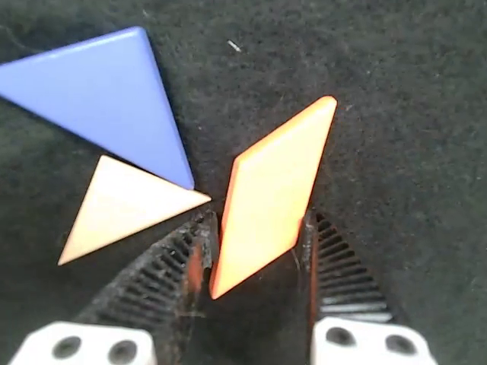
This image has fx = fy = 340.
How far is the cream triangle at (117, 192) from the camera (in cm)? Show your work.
Actual size ≈ 2.7 cm
Edges: (101, 156), (135, 233)
Size in pixels = sqrt((135 - 101)^2 + (233 - 156)^2) = 84 px
Depth = focal length * actual size / size in pixels = 340 * 2.7 / 84 = 10.9 cm
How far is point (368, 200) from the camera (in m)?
0.129
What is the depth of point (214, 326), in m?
0.133
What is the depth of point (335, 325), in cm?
7.7
